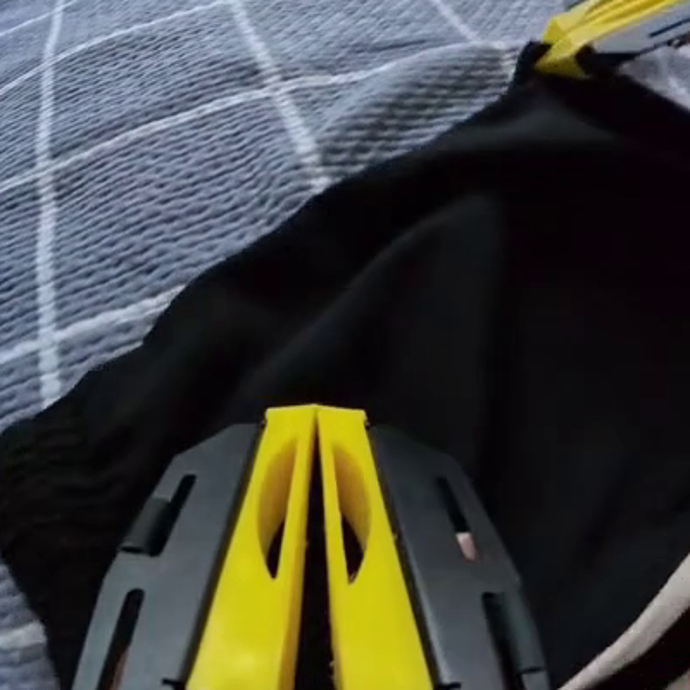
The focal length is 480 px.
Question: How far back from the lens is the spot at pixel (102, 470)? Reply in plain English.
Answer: Depth: 20.2 centimeters.

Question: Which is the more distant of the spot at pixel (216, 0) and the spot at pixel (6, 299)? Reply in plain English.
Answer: The spot at pixel (216, 0), it's more distant.

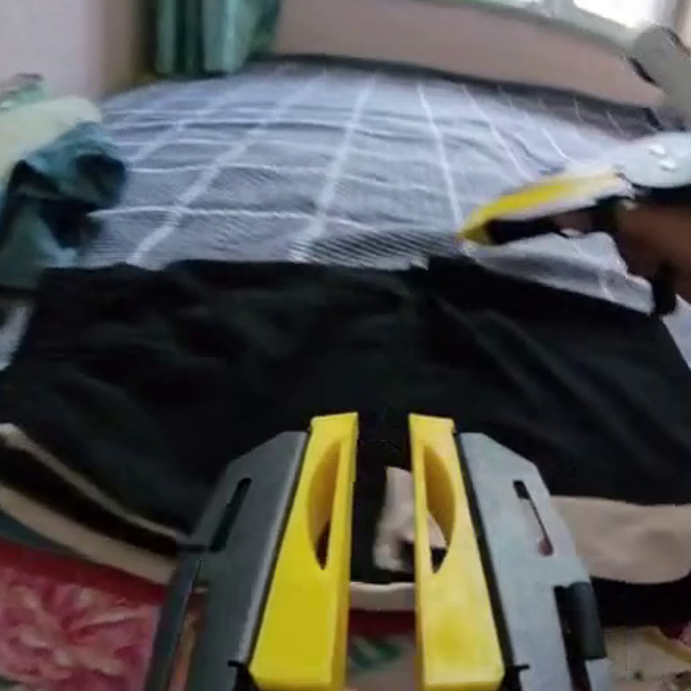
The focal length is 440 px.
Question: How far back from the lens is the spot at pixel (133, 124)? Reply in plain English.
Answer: Depth: 107.5 centimeters.

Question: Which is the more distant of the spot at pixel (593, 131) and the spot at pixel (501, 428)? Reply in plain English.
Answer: The spot at pixel (593, 131), it's more distant.

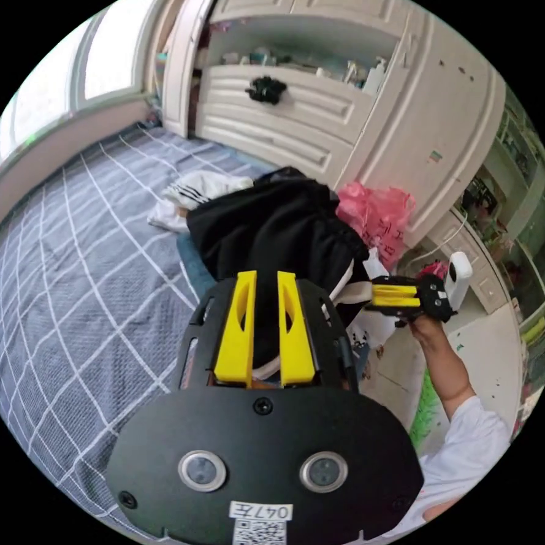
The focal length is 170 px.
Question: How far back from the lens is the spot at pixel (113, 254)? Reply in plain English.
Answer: Depth: 45.6 centimeters.

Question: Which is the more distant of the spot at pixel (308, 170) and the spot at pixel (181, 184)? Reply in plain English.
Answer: The spot at pixel (308, 170), it's more distant.

